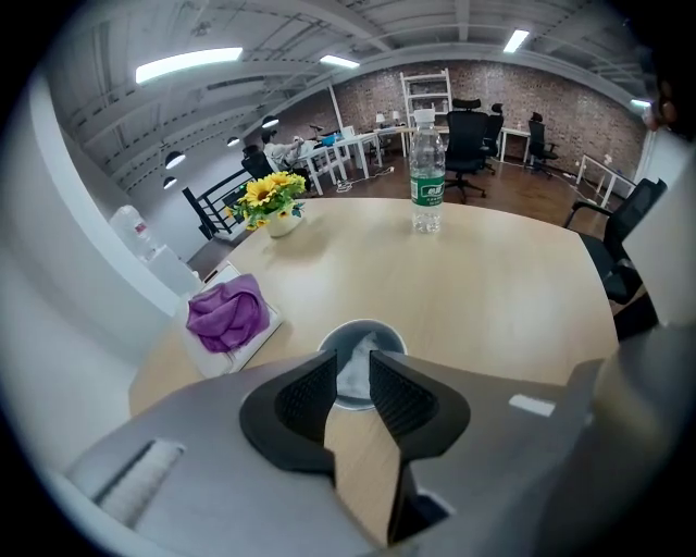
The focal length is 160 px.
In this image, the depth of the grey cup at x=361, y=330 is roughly 143 millimeters.
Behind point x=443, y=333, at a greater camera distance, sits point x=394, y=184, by 2203 millimeters.
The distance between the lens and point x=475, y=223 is 307 millimeters.
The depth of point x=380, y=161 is 3138 millimeters.
